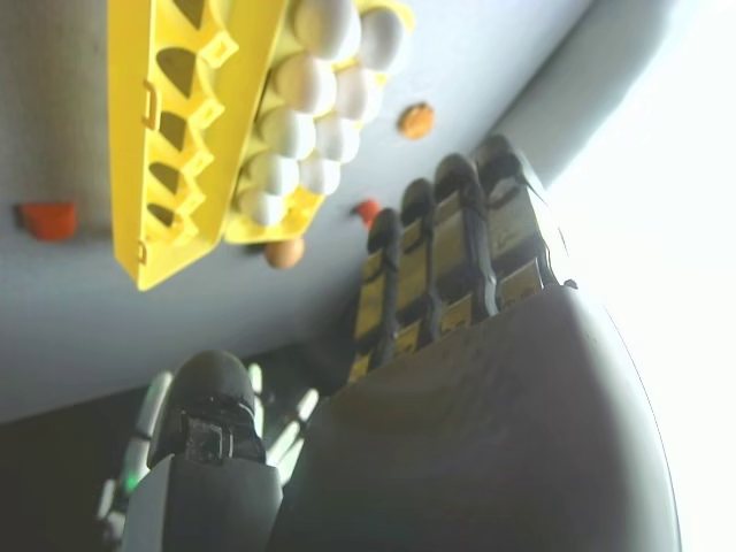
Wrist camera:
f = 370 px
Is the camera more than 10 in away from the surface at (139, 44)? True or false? False
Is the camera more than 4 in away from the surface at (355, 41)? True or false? True
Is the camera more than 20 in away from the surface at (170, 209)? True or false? False
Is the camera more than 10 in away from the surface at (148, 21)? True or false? False
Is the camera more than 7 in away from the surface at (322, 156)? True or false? True
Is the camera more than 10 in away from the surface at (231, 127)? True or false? False
